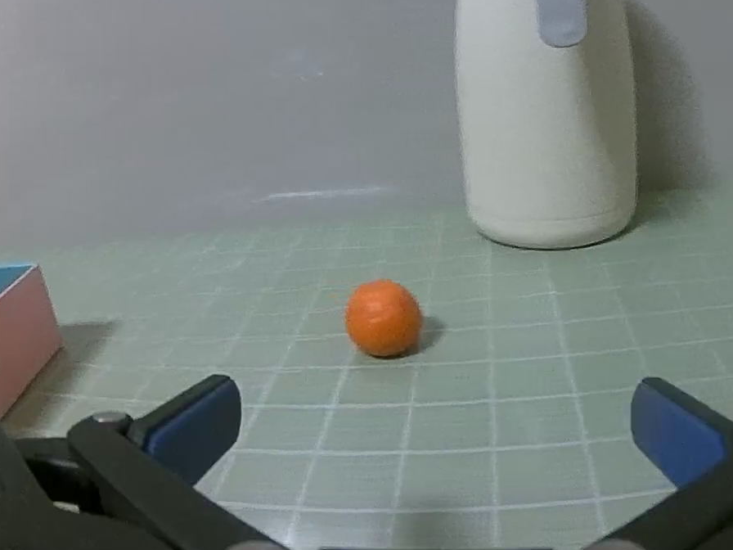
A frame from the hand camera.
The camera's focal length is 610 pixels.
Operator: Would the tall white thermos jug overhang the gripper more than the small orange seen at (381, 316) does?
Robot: yes
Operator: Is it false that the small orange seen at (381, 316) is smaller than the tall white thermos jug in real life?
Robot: no
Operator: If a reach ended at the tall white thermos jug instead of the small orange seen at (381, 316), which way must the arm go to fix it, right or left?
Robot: left
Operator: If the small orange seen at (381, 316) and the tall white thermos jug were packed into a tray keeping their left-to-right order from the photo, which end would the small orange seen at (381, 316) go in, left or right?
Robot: left
